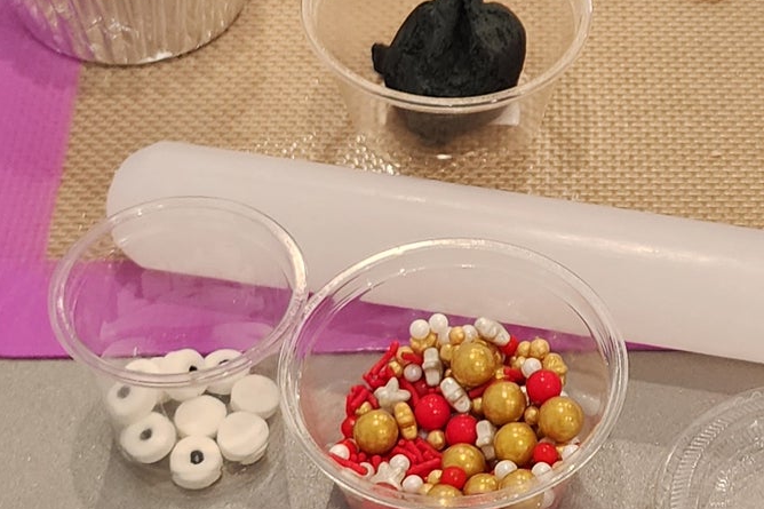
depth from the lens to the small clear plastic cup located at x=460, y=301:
41.0 centimeters
